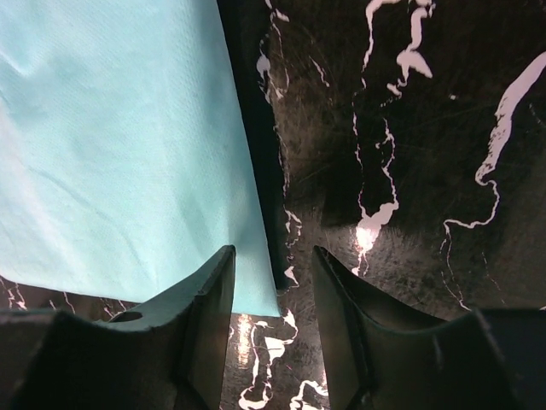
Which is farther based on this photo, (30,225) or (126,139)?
(30,225)

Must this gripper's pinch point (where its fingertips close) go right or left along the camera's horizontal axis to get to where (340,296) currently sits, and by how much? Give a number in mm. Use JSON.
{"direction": "right", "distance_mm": 19}

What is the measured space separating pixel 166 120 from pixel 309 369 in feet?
0.56

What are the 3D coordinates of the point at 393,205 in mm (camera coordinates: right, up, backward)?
(51, 1, -146)

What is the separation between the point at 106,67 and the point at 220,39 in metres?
0.05

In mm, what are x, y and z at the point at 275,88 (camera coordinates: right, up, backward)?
(-1, 50, -139)

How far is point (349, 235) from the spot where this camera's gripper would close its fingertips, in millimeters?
38

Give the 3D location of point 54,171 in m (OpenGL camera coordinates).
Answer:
(-0.112, 0.019, -0.167)

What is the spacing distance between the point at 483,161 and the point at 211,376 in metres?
0.12

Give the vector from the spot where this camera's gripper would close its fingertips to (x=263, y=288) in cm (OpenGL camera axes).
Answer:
(-0.5, -2.0, -1.8)

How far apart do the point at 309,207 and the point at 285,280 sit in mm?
49

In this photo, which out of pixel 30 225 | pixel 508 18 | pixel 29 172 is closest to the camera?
pixel 508 18

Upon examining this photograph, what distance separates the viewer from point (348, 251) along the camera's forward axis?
0.536ft

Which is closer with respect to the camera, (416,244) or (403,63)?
(403,63)

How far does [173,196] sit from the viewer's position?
0.504 ft

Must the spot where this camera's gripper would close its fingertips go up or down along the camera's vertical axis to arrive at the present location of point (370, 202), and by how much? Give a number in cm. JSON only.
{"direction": "up", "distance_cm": 2.2}

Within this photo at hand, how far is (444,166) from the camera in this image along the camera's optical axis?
132 mm

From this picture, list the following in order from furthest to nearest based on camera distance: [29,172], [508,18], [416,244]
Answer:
1. [29,172]
2. [416,244]
3. [508,18]

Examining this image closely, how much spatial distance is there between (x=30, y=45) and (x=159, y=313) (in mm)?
138

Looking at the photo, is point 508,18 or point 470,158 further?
point 470,158

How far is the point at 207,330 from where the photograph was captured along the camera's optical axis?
0.09 m

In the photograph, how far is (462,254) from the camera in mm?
146

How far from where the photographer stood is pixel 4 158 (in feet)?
0.57

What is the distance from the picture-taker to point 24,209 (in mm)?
192

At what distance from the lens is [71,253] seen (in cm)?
19.4

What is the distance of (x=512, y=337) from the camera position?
3.2 centimetres
